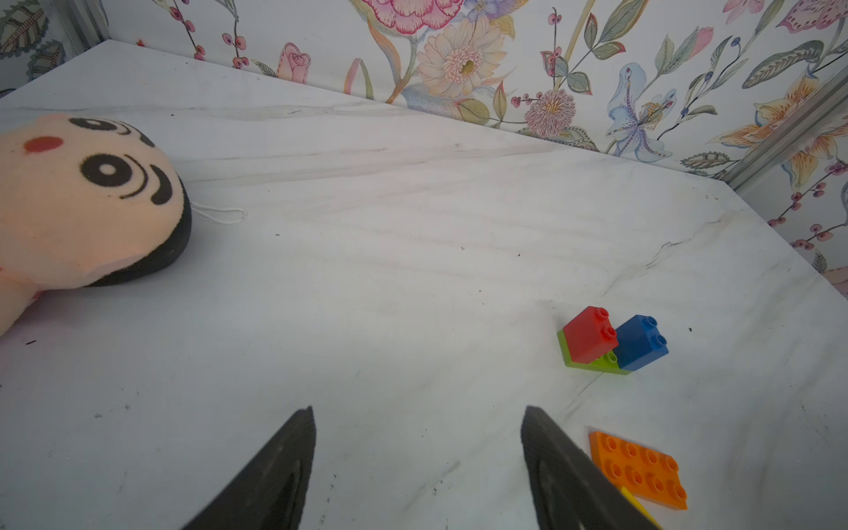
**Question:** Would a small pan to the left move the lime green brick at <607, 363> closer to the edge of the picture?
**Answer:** yes

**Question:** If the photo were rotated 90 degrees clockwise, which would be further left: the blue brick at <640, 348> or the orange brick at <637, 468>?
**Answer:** the orange brick

